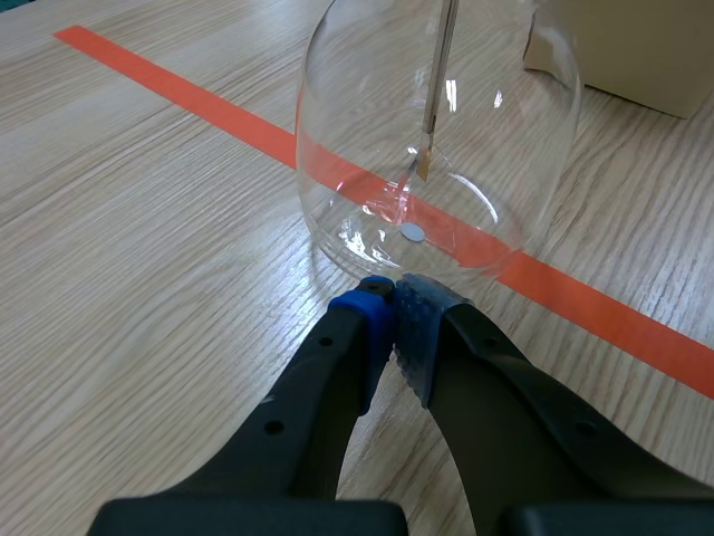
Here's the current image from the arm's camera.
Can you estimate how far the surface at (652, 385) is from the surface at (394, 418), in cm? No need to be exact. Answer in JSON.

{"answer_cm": 9}

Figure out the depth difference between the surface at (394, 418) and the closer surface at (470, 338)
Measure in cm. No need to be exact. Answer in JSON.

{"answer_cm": 5}

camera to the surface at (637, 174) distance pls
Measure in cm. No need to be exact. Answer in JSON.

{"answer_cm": 21}

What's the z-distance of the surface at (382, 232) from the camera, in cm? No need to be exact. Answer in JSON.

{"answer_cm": 19}

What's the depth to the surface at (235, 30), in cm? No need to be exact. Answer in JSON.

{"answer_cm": 30}

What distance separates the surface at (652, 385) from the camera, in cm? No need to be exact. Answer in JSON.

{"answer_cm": 15}

